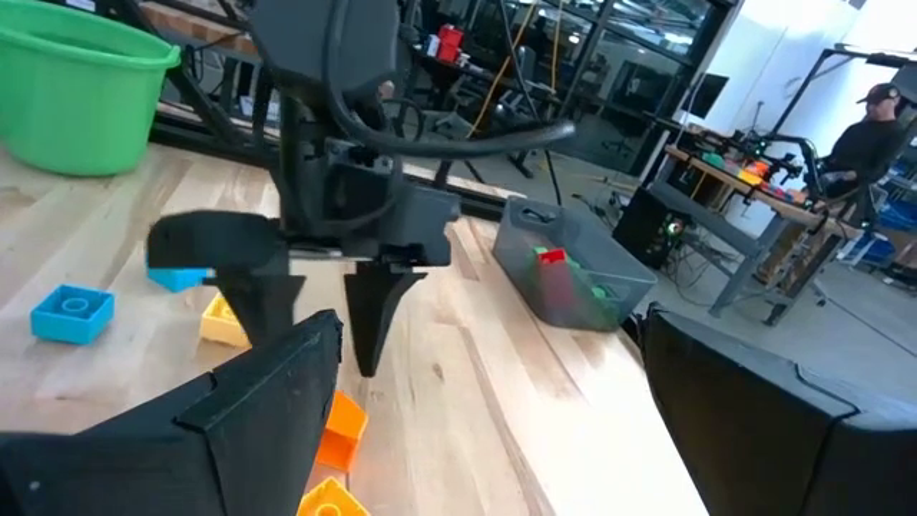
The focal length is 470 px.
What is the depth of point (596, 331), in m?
0.561
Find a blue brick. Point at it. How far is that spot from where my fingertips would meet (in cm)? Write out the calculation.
Where the fingertips would meet: at (500, 333), depth: about 10.9 cm
Blue brick: at (75, 313), depth: about 29.4 cm
Forward = object depth - fingertip depth = 29.4 - 10.9 = 18.5 cm
Right of the fingertips: about -25.3 cm
Down from the fingertips: about 1.9 cm
Distance = sqrt(forward^2 + right^2 + down^2) = sqrt(18.5^2 + (-25.3)^2 + 1.9^2) = 31.4 cm
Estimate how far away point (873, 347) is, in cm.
359.2
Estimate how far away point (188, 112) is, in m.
0.669
